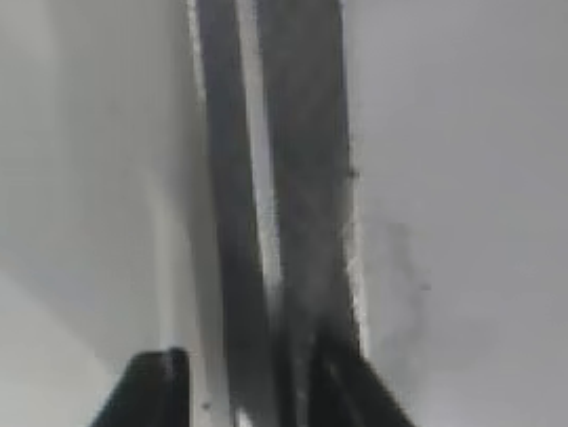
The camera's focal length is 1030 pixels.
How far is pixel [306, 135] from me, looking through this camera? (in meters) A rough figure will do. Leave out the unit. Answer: 0.11
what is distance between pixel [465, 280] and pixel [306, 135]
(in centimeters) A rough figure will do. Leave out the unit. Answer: 3
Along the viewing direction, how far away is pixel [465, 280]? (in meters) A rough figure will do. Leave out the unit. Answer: 0.13
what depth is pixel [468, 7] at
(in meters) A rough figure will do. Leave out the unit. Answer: 0.11
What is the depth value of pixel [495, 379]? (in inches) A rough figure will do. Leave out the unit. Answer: 5
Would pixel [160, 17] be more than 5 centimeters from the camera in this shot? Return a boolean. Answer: True
